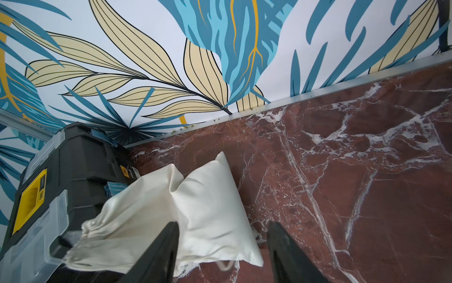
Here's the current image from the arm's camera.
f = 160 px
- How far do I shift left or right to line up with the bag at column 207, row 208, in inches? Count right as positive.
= -1.0
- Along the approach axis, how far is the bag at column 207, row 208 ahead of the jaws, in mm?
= 116
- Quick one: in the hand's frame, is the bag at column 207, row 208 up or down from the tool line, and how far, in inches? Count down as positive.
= 4.5
